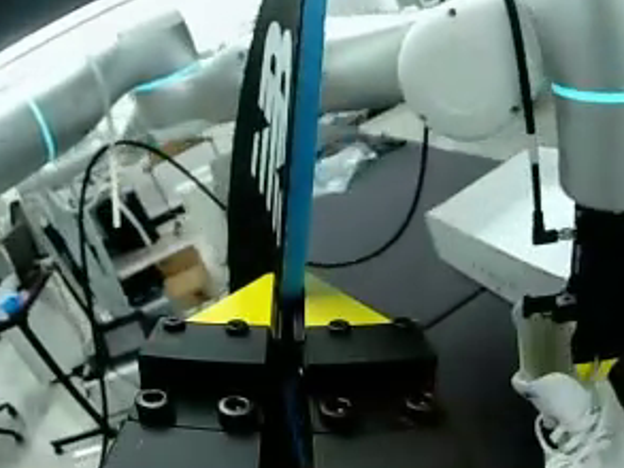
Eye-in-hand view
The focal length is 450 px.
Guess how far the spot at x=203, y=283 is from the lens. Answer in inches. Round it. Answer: 110 in.
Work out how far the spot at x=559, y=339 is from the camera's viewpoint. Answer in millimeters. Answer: The camera is 340 mm from the spot at x=559, y=339.
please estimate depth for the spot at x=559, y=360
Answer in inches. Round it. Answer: Looks like 14 in.
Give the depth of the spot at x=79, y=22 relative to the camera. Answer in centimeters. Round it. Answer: Estimated at 395 cm.
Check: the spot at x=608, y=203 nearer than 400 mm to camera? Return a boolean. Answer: true
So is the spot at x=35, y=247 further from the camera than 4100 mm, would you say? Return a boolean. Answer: false
